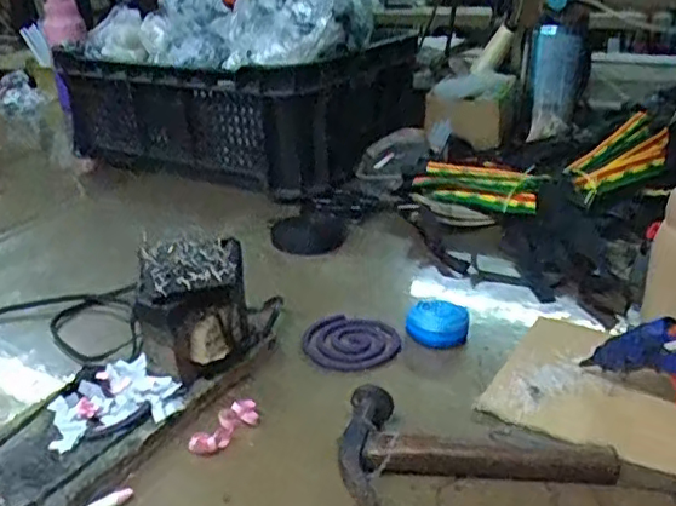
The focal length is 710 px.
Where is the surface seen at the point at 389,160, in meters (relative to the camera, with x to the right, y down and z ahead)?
(0.075, -0.135, 1.031)

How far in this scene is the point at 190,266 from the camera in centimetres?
56.0

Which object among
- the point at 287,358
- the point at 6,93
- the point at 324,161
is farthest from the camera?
the point at 6,93

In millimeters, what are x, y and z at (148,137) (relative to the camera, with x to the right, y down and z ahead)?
(-322, -196, 1204)

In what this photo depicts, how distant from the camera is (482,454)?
0.475 meters

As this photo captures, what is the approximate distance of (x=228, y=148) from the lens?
1.097m

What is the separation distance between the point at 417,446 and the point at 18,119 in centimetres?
171.0

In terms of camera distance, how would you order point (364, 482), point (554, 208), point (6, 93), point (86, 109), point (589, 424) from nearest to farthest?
point (364, 482) < point (589, 424) < point (554, 208) < point (86, 109) < point (6, 93)

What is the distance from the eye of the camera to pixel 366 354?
636mm

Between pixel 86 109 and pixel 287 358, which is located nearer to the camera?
pixel 287 358

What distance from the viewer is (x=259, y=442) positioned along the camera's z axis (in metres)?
0.536

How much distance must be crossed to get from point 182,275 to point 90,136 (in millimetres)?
863

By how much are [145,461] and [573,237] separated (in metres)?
0.494

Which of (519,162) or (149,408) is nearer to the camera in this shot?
(149,408)

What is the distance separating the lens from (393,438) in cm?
49.1

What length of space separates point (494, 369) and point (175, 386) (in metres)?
0.258

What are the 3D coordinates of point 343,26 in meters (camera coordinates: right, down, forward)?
(0.008, -0.328, 1.025)

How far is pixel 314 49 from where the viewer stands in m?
1.035

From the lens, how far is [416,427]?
1.788 ft

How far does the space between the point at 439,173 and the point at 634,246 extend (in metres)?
0.302

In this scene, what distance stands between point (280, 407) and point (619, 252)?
1.327 feet

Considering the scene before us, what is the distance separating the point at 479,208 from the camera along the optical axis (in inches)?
34.49

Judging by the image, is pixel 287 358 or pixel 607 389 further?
pixel 287 358
